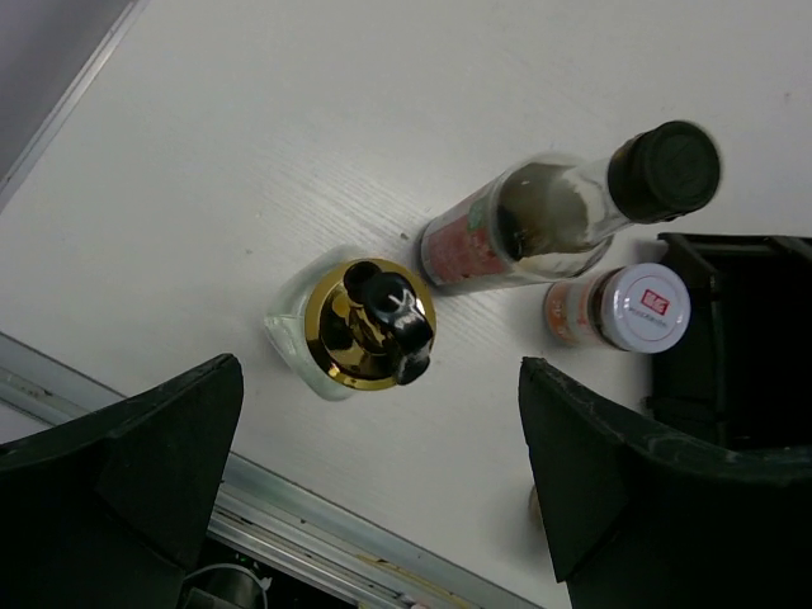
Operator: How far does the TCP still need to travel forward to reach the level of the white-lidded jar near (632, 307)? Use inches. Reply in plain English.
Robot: Projected onto the approach axis, the distance from the fingertips to the white-lidded jar near (632, 307) comes to 5.1 inches.
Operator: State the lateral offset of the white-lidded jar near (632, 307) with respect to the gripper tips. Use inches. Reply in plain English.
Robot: With respect to the gripper tips, the lateral displacement of the white-lidded jar near (632, 307) is 6.4 inches right.
